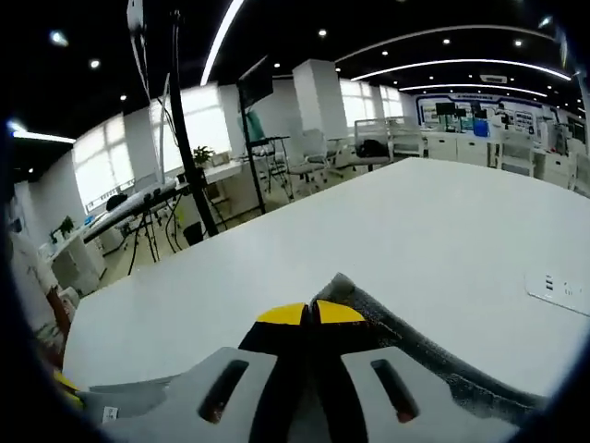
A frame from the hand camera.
Determine whether the table seen at (368, 221) is positioned at a distance of less than 0.2 m from the camera.
Answer: no
What distance is the spot at (391, 125) from the camera at? No need to be exact.
Answer: 2.1 m
i need the depth for the spot at (202, 113)
No need to be exact.
Answer: 3.6 m
What is the direct line distance between the spot at (202, 113) and the table seen at (368, 221)? No need to be exact.
Answer: 4.7 m
